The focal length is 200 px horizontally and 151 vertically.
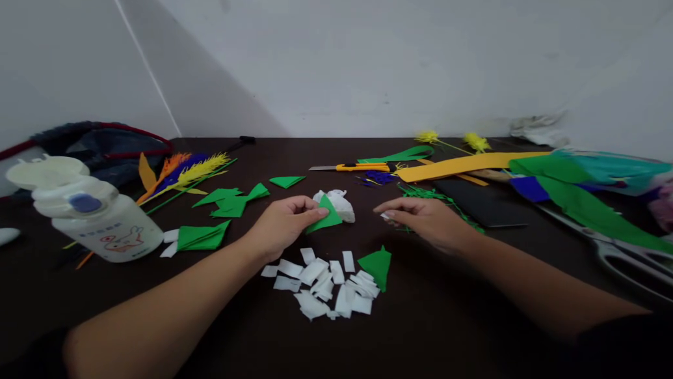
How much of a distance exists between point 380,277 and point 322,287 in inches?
3.02

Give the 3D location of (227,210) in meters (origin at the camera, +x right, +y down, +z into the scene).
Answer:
(-0.204, 0.053, 0.362)

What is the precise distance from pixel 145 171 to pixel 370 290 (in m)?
0.549

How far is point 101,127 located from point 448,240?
77.5cm

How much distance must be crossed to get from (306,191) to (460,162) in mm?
413

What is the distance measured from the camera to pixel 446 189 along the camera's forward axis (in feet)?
1.530

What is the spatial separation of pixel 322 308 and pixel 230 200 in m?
0.286

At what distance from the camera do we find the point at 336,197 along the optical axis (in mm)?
408

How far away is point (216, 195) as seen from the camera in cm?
40.1

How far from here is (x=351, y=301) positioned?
0.245 metres

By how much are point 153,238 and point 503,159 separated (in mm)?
763

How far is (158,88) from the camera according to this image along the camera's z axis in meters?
0.583

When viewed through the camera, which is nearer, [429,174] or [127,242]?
[127,242]

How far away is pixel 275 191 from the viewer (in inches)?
17.07

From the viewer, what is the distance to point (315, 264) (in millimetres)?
276

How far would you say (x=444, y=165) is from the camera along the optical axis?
561 millimetres

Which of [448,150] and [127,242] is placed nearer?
[127,242]

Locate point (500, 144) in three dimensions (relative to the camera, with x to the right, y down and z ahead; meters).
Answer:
(0.603, -0.229, 0.832)

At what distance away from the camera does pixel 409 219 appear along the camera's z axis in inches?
11.12

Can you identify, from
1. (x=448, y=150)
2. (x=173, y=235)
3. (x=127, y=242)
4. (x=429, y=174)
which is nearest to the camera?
(x=127, y=242)

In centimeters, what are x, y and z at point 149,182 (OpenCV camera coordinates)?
(-42.9, -2.2, 41.2)

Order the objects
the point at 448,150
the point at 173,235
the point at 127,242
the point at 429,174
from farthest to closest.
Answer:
the point at 448,150, the point at 429,174, the point at 173,235, the point at 127,242
